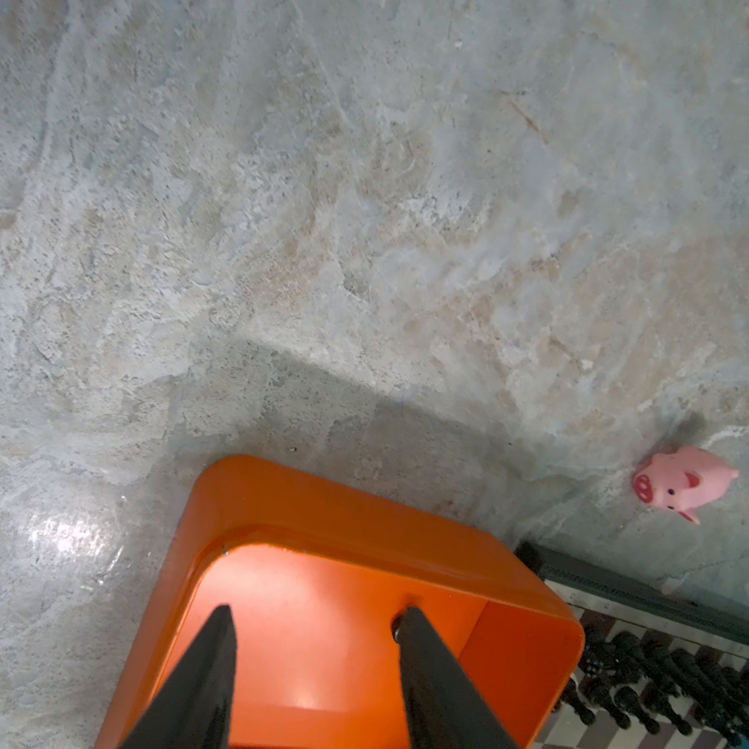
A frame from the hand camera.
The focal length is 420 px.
Imagine wiping the image blank with a sideways stroke beginning at the right border. Does the pink toy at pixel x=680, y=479 vanish ahead of the centre point?
[a] no
[b] yes
[b]
With pixel columns counted from the left edge, is the black pawn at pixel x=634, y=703's column minus the centre column negative or positive?
[a] negative
[b] positive
[b]
